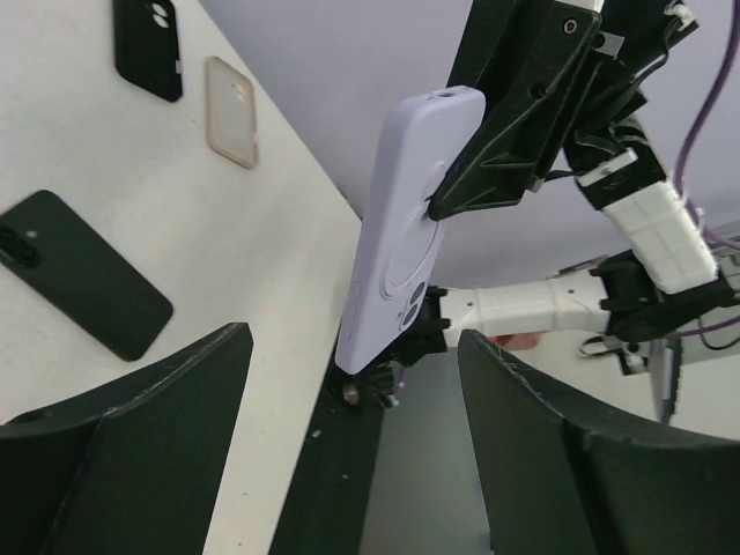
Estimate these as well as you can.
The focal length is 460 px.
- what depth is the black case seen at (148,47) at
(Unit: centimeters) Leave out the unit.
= 50.8
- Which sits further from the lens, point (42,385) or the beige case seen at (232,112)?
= beige case seen at (232,112)
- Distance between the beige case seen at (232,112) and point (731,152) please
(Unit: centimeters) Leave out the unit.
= 74.0
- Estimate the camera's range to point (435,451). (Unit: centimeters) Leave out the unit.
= 76.4
